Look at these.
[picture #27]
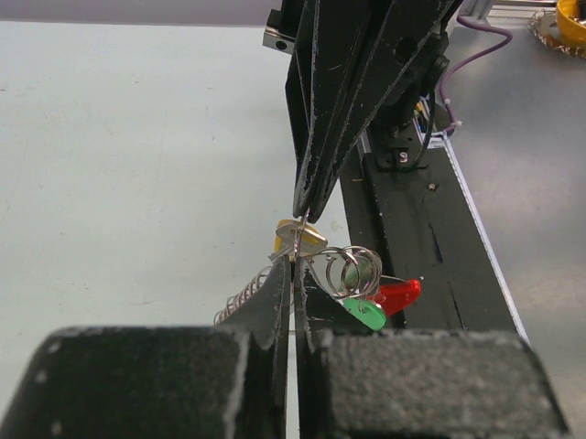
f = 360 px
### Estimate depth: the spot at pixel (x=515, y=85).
60.1cm

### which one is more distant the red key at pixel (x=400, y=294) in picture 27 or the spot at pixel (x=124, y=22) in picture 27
The spot at pixel (x=124, y=22) in picture 27

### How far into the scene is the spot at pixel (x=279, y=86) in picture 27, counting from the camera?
55.6cm

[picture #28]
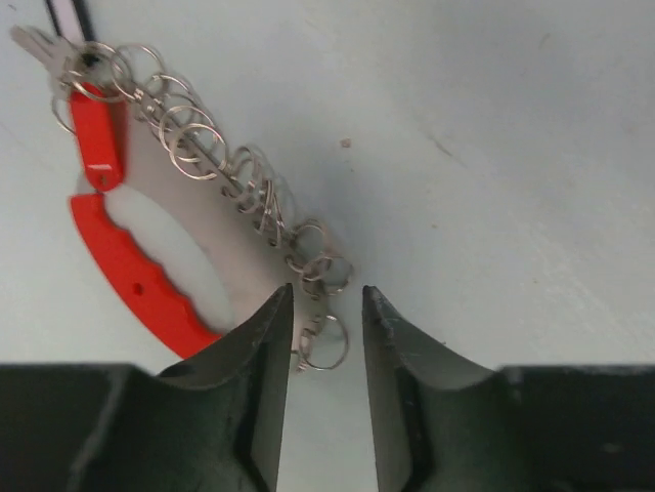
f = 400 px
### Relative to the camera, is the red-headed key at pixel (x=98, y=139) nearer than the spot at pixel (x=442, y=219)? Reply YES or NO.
NO

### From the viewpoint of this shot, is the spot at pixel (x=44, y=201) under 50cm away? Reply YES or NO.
YES

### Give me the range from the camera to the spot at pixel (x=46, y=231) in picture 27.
39.4cm

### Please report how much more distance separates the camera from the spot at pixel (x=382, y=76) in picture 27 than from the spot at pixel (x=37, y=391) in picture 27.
10.3cm

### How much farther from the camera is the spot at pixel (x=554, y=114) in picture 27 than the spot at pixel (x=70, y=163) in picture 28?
36.4cm

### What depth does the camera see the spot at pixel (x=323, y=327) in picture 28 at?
17.4cm

